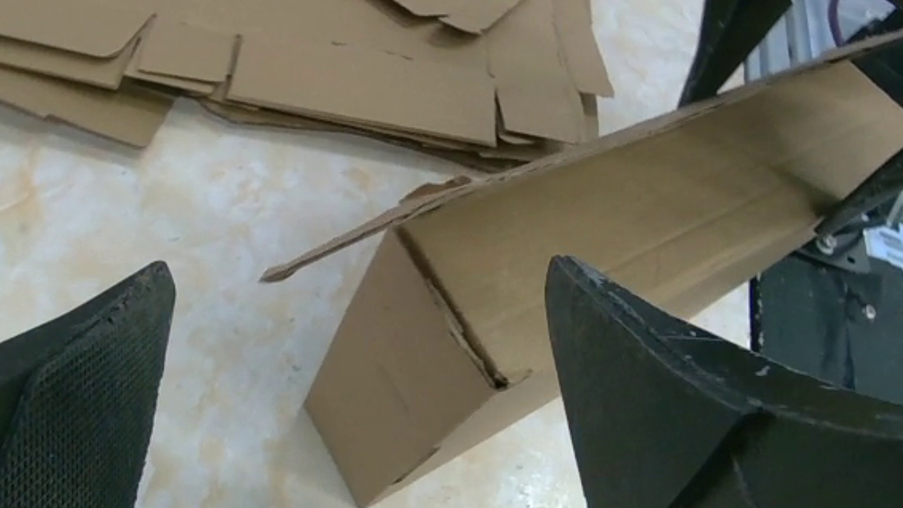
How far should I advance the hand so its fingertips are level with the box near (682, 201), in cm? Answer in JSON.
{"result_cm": 7.4}
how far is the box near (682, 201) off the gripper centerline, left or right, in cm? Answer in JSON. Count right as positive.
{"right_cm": 11.5}
